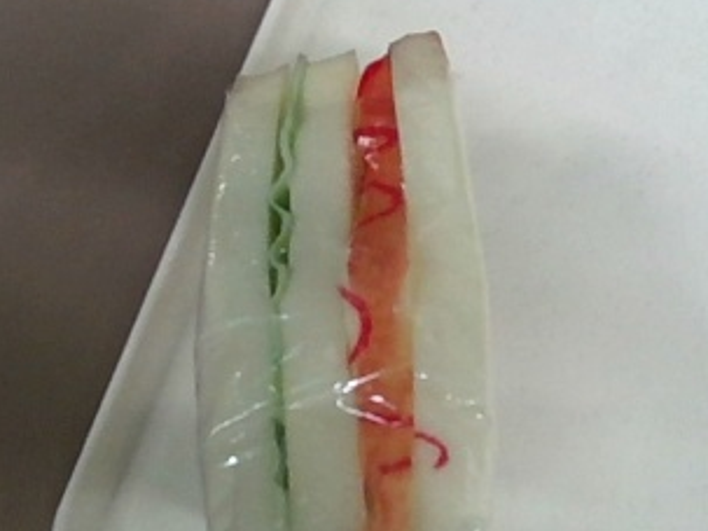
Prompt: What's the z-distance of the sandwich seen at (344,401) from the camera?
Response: Roughly 5.7 inches.

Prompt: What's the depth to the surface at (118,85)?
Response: Roughly 10.4 inches.

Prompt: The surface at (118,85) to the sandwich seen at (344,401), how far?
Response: Roughly 6.1 inches.

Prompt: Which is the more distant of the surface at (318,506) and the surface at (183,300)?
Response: The surface at (183,300).

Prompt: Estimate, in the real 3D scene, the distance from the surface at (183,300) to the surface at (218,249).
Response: Roughly 4.4 inches.

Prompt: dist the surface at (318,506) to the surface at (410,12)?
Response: Roughly 5.8 inches.

